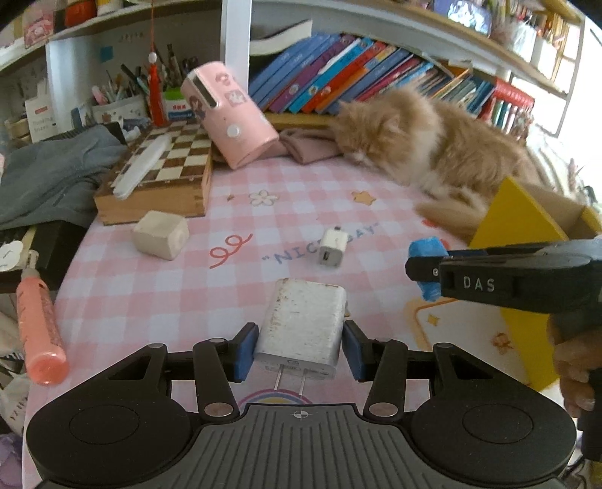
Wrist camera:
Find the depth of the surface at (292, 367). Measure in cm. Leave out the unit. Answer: 12.7
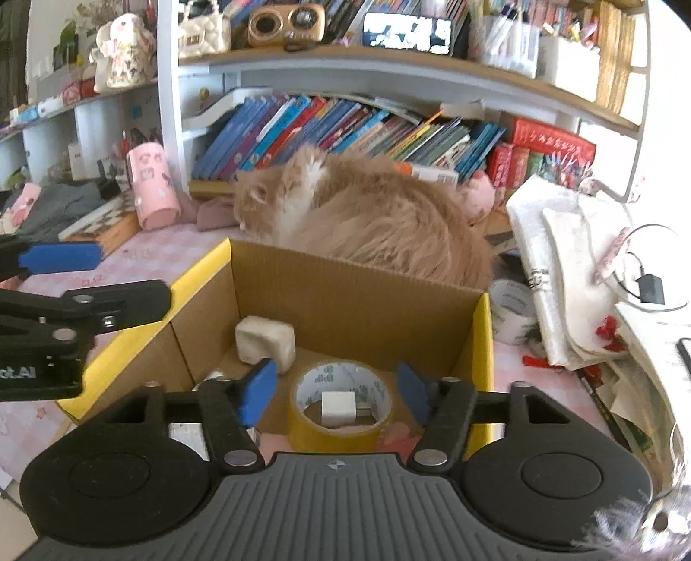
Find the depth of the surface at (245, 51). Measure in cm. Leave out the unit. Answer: 44.6
